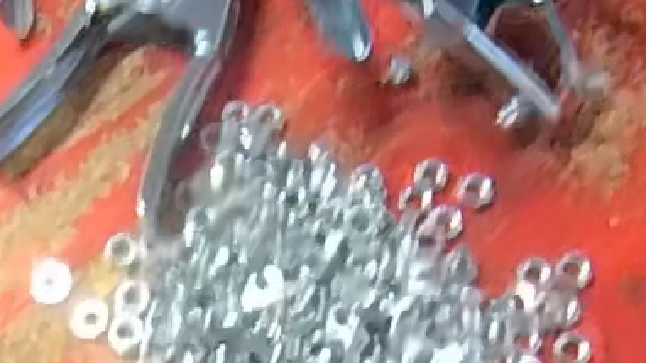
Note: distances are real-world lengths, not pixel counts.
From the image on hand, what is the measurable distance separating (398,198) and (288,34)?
84mm

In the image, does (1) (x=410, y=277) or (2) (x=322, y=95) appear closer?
(1) (x=410, y=277)

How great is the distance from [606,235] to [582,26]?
0.295ft

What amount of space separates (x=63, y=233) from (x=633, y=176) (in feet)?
0.706

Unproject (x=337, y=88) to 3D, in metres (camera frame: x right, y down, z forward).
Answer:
(0.005, -0.037, 0.407)

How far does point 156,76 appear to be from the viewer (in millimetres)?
404

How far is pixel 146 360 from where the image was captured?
35.4 cm

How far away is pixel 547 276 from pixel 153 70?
169 mm

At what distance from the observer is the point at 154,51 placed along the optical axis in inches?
16.00

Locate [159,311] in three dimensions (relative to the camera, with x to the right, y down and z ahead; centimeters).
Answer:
(-5.8, 4.6, 36.1)

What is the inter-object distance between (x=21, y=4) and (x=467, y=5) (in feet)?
0.588

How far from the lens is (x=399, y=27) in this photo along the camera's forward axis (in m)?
0.420

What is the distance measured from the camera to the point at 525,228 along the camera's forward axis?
388 mm

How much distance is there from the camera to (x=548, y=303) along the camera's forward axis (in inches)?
14.65

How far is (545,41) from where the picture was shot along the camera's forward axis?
397 mm

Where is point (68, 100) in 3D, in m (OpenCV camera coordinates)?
(-0.100, -0.032, 0.399)

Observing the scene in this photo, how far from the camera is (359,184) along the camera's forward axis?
382mm

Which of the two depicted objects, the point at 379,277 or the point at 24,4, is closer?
the point at 379,277

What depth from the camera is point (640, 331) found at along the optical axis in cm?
37.3

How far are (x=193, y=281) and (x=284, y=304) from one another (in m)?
0.034

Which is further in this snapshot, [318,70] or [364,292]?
[318,70]
